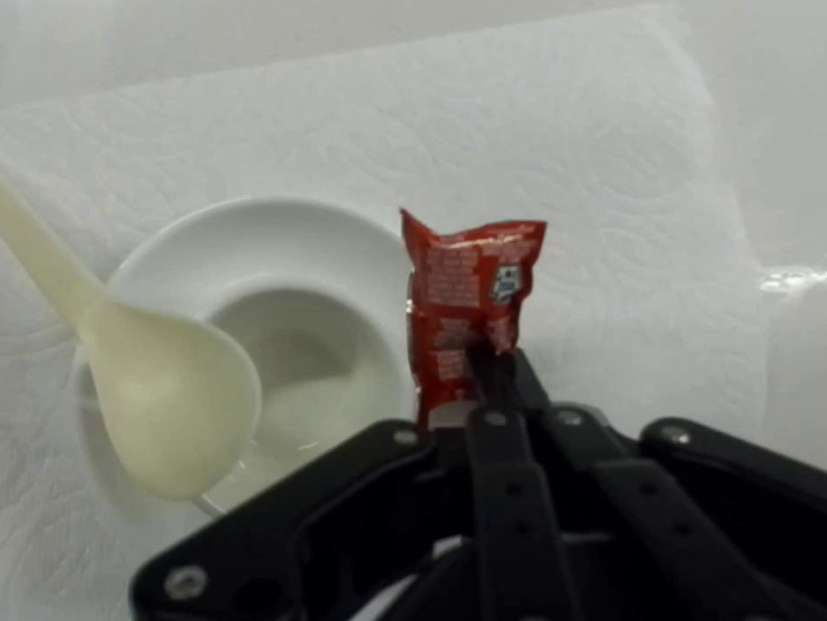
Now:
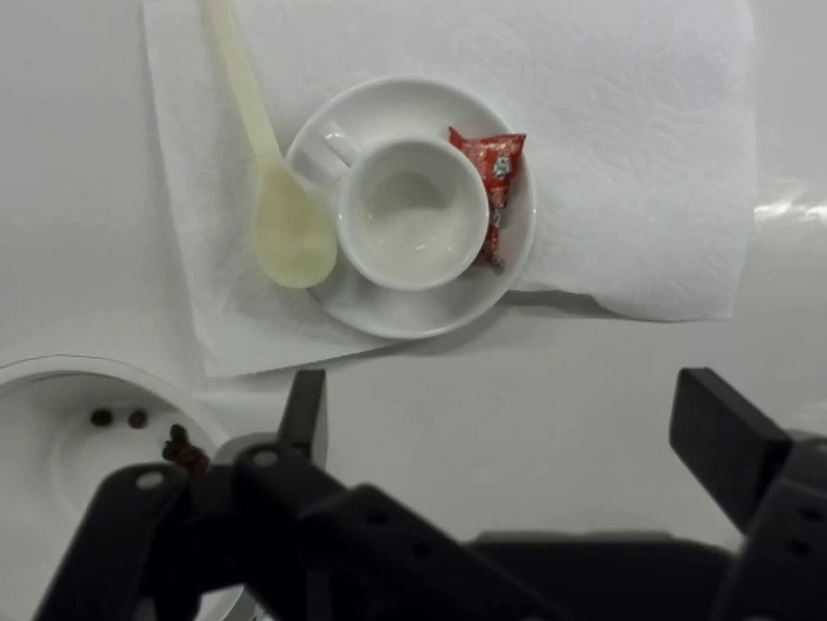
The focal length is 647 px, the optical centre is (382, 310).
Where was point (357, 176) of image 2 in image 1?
hidden
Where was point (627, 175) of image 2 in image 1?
[591, 293]
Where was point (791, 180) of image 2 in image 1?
[791, 266]
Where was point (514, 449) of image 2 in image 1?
out of view
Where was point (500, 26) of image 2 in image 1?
[382, 118]
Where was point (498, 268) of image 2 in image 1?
hidden
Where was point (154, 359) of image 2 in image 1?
out of view
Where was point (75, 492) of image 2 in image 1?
out of view
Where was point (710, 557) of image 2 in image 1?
on the gripper
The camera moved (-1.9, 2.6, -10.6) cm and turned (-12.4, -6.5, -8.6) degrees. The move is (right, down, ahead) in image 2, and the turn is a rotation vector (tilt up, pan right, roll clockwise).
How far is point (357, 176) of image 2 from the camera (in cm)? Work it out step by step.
Same point in image 1: hidden, so can't triangulate
Depth ≈ 28.2 cm
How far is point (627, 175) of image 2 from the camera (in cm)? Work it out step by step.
Same point in image 1: (591, 293)
Lens distortion: small
Without the rotation = (591, 293) rotated by (12.4, 6.5, 8.6) degrees = (693, 186)
Disparity in x = 693 - 627 = 66 px
Pixels from centre = 693 - 382 = 311 px
Depth = (focal length × move right - pixels from centre × move ahead) / disparity = (647 × (-1.9) - 311 × (-10.6)) / 66 = (-1229.3 - (-3296.6)) / 66 = 2067.3 / 66 = 31.3 cm
